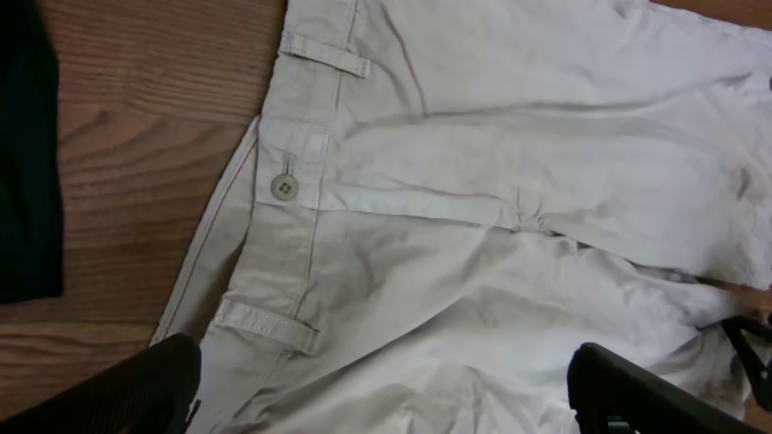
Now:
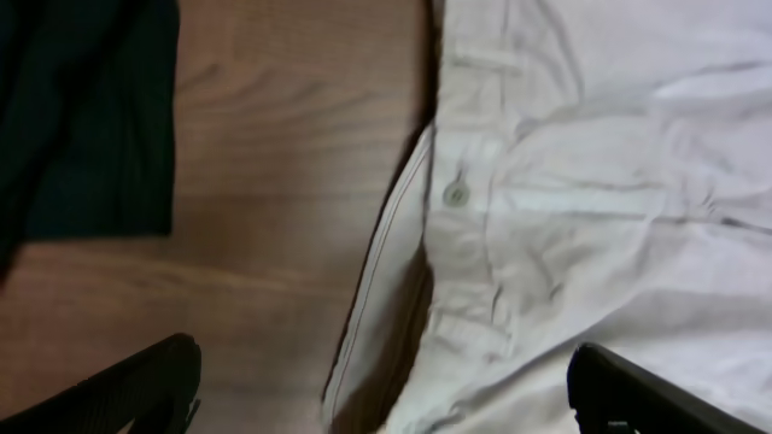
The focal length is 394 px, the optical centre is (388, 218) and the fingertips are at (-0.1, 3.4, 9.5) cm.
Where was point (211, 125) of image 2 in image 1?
[102, 175]
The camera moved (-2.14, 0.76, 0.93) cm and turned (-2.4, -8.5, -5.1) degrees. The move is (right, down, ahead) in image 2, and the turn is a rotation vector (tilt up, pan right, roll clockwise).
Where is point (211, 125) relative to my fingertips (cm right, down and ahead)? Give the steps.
Same point in image 1: (102, 175)
Lens distortion: small, but the point shifts too little to triangulate reliably
Depth: about 23.4 cm
Right of the camera = (x - centre x) * depth / focal length = (211 - 388) * 23.4 / 394 = -10.5 cm
Down from the camera = (y - centre y) * depth / focal length = (125 - 218) * 23.4 / 394 = -5.5 cm
From the fingertips = (right, down, depth) - fingertips = (-10.5, -5.5, 23.4) - (-0.1, 3.4, 9.5) = (-10.4, -8.9, 13.9) cm
Would the fingertips close on that exact spot? no
